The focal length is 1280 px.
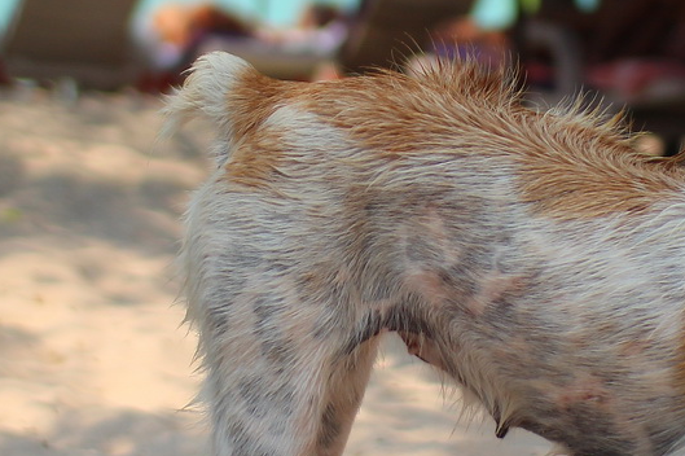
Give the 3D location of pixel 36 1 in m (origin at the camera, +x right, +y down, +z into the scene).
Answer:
(-2.86, -2.11, 12.67)

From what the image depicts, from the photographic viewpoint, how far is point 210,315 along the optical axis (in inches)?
113

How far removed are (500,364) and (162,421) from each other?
2.17 metres

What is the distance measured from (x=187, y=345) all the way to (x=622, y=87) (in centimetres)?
337

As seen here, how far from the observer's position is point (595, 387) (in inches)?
102

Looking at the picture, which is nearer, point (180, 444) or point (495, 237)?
point (495, 237)

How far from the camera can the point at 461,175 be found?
278 cm

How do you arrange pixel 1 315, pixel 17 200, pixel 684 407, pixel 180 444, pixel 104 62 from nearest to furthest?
pixel 684 407
pixel 180 444
pixel 1 315
pixel 17 200
pixel 104 62

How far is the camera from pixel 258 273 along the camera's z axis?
9.19 feet

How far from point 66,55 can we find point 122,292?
729 centimetres

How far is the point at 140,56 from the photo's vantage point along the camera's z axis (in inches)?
538

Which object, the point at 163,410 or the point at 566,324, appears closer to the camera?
the point at 566,324

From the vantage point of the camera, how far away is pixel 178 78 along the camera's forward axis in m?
13.1

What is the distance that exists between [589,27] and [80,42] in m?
5.95

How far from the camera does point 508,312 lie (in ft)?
8.75

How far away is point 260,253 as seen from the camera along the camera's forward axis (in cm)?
281

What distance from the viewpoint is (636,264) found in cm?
258

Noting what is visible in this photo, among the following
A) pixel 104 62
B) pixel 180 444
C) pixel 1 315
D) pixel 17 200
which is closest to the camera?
pixel 180 444

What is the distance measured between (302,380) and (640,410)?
2.37ft

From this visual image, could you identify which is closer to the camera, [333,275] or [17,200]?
[333,275]

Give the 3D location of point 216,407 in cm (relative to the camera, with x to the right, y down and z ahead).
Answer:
(-28, 40, 285)

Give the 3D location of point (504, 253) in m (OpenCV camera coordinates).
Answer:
(0.34, 0.05, 2.68)

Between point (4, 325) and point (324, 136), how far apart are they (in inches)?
119
